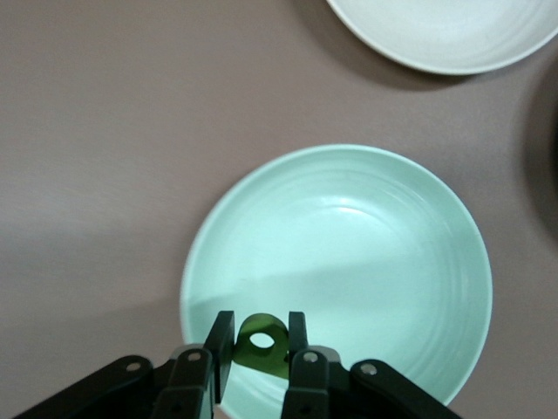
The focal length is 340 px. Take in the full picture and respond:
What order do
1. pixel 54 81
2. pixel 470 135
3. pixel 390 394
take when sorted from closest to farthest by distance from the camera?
pixel 390 394
pixel 54 81
pixel 470 135

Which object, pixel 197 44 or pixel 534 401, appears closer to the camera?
pixel 197 44

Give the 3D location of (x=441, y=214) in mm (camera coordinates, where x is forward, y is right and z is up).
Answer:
(222, 105, -1)

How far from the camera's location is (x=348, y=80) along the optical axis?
23.2cm

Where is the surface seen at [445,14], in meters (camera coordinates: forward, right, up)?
(0.229, 0.112, 0.136)

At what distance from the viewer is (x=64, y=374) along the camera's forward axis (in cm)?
22.8

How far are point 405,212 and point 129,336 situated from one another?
20.7 cm

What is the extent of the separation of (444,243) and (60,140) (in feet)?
0.87

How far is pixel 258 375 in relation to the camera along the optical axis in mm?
227

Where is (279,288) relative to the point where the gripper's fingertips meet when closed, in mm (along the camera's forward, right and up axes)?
(66, 9, 11)

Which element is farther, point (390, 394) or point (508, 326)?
point (508, 326)

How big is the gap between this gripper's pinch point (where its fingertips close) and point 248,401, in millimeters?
82

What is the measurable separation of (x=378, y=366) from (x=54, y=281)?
0.22 m

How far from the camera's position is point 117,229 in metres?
0.23

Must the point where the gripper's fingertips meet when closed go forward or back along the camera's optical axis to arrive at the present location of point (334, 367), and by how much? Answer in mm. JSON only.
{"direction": "back", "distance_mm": 45}

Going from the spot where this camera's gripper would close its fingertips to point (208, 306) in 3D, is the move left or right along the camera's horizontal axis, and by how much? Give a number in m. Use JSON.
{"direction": "left", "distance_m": 0.036}

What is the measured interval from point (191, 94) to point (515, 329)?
0.29m

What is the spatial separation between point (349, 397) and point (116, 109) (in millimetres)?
215

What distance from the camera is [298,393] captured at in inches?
3.61

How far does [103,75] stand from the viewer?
0.720ft

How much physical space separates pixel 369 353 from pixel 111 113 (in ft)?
0.79

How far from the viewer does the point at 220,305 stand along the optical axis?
0.22 metres

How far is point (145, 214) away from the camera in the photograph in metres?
0.23

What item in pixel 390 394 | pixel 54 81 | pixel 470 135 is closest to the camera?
pixel 390 394

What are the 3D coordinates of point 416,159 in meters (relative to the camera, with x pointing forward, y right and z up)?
(0.238, 0.095, 0.038)

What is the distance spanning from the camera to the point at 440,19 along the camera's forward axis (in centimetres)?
22.9

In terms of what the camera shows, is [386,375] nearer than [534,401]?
Yes
